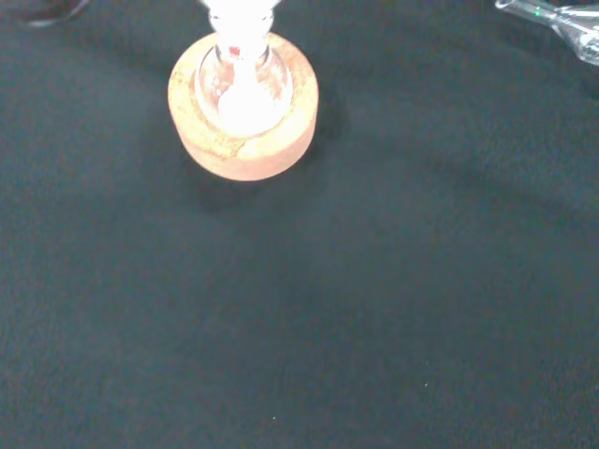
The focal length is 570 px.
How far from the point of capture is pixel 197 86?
0.967 ft

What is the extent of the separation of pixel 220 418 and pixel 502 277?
164 millimetres

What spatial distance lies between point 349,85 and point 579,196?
14.6 centimetres

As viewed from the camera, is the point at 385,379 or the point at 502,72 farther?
the point at 502,72

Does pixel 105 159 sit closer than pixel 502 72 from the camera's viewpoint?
Yes

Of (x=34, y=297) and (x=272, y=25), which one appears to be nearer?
(x=34, y=297)

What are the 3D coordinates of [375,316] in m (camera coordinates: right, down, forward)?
(0.038, 0.048, 0.299)

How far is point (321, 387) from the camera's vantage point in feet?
0.941

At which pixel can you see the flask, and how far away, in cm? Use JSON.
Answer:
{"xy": [240, 86], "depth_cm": 28.3}

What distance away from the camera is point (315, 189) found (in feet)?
1.044

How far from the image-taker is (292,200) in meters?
0.315

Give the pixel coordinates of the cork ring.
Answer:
(245,157)

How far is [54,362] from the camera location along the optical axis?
28.3cm

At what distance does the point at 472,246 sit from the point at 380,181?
0.061 metres

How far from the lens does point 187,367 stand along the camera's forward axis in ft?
0.939

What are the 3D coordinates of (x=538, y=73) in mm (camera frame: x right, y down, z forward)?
(143, -92, 349)

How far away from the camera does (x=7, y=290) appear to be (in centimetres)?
29.2

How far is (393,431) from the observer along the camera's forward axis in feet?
0.927
